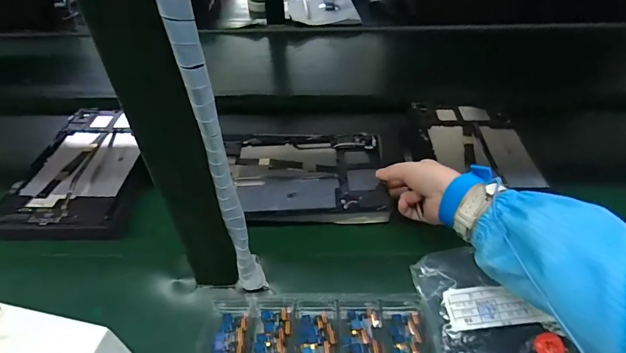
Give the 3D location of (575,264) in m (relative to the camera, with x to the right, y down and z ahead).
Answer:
(0.184, 0.062, 0.263)

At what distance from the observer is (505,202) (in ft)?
1.06

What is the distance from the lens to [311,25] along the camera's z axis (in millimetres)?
877

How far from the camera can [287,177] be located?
0.49m

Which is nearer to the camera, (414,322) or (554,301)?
(554,301)

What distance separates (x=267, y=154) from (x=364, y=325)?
265 millimetres

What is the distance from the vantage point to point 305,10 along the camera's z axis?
0.92 meters

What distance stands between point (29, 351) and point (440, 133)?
0.52 metres

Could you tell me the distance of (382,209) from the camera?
44.5cm

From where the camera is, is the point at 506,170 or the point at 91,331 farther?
the point at 506,170

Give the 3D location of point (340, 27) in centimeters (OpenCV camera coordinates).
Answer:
(6.4, -35.5, 89.0)

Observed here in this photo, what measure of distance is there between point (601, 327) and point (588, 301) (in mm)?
18

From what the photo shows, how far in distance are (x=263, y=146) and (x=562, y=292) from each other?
38.9cm

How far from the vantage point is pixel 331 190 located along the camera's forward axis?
0.47m

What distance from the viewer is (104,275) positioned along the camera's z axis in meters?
0.41

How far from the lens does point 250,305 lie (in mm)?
375

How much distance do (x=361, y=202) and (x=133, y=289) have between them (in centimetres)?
26.7

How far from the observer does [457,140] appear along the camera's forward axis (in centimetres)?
54.0

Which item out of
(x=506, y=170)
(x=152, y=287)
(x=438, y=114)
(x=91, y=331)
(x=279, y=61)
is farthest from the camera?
(x=279, y=61)

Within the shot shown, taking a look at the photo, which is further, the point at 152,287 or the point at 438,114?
the point at 438,114

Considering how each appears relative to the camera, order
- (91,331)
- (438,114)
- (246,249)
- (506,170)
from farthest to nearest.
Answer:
(438,114) > (506,170) > (246,249) > (91,331)

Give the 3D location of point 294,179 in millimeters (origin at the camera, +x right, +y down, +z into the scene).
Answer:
(-24, 4, 489)
